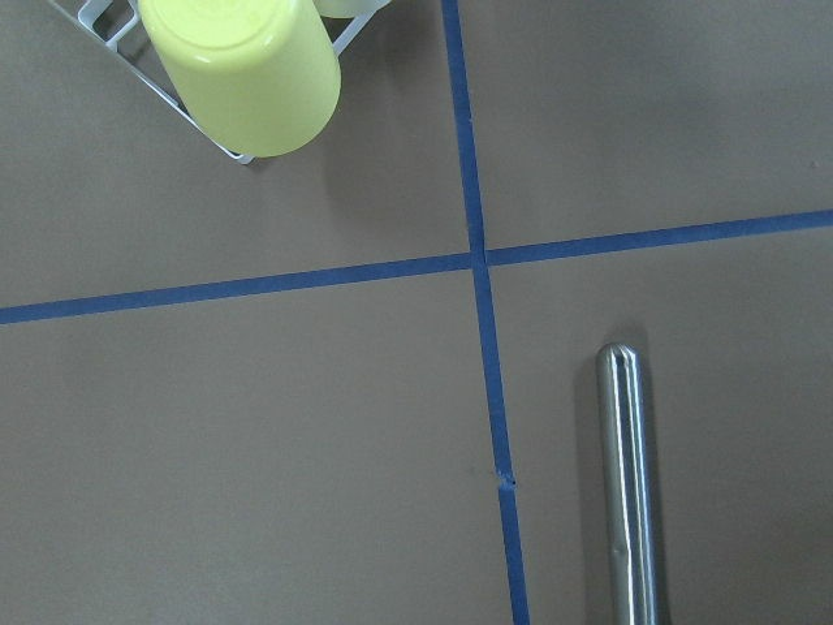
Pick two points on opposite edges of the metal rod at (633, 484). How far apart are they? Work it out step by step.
True span ≈ 2.4 cm
Edges: (606, 486), (649, 483)
Apparent span = √((649 − 606)² + (486 − 483)²) = 43 px
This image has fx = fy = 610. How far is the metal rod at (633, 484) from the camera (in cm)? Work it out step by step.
Depth = focal length × true span ÷ apparent span = 610 × 2.4 ÷ 43 = 34.0 cm
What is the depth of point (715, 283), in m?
0.362
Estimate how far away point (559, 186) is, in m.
0.364
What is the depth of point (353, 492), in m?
0.369
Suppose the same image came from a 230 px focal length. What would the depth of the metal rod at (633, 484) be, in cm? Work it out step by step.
Depth = focal length × true span ÷ apparent span = 230 × 2.4 ÷ 43 = 12.8 cm
